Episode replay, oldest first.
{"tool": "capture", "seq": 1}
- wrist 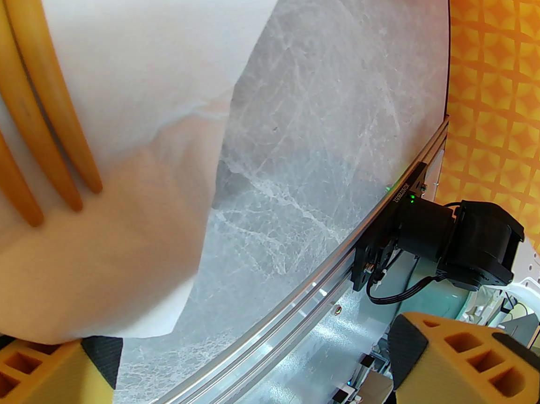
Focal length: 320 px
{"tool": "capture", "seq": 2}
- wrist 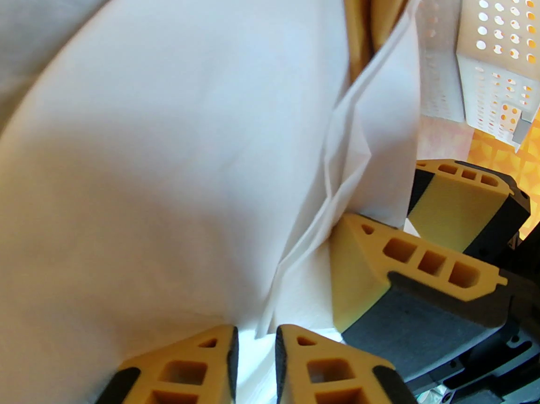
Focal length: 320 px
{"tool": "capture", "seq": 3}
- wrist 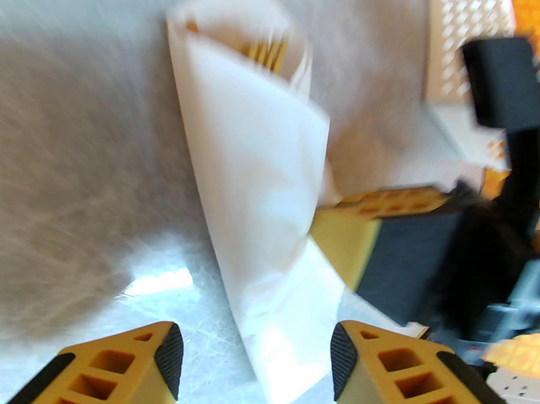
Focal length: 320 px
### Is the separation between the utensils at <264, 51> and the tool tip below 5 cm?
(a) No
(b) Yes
a

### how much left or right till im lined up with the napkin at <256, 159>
Right: 1.1 cm.

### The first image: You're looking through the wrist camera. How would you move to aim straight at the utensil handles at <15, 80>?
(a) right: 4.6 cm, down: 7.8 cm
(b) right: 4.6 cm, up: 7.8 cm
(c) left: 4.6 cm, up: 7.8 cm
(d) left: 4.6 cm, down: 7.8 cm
c

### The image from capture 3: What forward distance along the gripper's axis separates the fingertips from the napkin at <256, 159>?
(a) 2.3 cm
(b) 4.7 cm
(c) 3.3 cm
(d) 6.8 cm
b

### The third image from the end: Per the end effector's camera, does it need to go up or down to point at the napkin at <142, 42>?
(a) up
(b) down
a

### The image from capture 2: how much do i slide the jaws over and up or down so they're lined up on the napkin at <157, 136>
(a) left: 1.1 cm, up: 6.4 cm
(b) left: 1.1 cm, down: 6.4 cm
a

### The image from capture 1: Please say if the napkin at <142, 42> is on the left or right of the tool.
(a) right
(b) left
b

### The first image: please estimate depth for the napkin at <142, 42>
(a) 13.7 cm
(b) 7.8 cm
b

